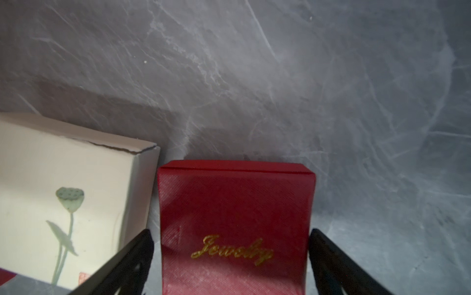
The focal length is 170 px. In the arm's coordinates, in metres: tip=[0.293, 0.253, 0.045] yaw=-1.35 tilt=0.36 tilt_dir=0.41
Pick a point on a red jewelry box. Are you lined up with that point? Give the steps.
Red jewelry box: pixel (236, 207)
Spot straight below the gripper: (231, 238)
Gap right in the picture ≈ 0.004 m
Gap up in the picture ≈ 0.021 m
Picture right, in the arm's axes = (cos(yaw), sin(yaw)) = (cos(-1.35), sin(-1.35)) = (0.219, -0.976)
Picture up, in the arm's axes = (-sin(yaw), cos(yaw)) = (0.976, 0.219)
Move = gap right × picture right + gap up × picture up = 0.004 × (0.219, -0.976) + 0.021 × (0.976, 0.219) = (0.021, 0.001) m
Goal = tip + move = (0.293, 0.253) + (0.021, 0.001) = (0.314, 0.254) m
Distance to move = √(0.021² + 0.001²) = 0.021 m
Lined up (within 0.02 m)? 0.021 ≥ 0.02, so no
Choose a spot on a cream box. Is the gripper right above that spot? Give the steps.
Cream box: pixel (77, 175)
Spot straight below the gripper: (231, 238)
Gap right in the picture ≈ -0.085 m
Gap up in the picture ≈ 0.034 m
Picture right, in the arm's axes = (cos(yaw), sin(yaw)) = (cos(-1.35), sin(-1.35)) = (0.219, -0.976)
Picture up, in the arm's axes = (-sin(yaw), cos(yaw)) = (0.976, 0.219)
Move = gap right × picture right + gap up × picture up = -0.085 × (0.219, -0.976) + 0.034 × (0.976, 0.219) = (0.015, 0.090) m
Goal = tip + move = (0.293, 0.253) + (0.015, 0.090) = (0.308, 0.343) m
Distance to move = √(0.015² + 0.090²) = 0.091 m
Lined up (within 0.02 m)? 0.091 ≥ 0.02, so no
